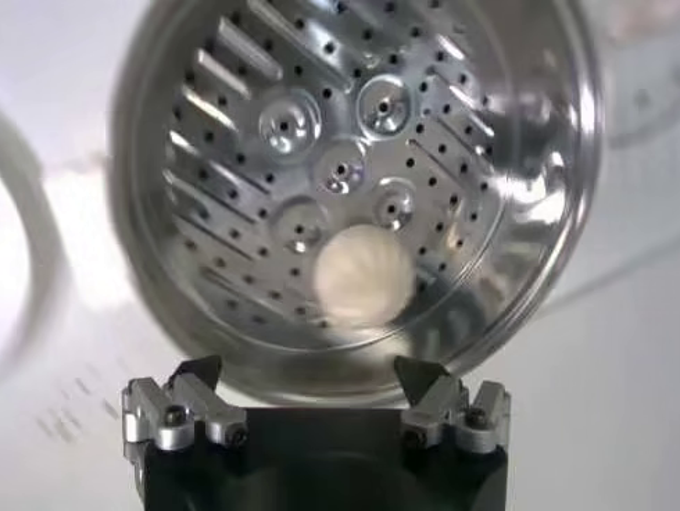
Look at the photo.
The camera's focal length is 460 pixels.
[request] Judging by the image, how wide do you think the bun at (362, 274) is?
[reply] The bun at (362, 274): about 7.2 centimetres.
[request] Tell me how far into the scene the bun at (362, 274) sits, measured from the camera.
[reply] It's roughly 32.1 centimetres from the lens.
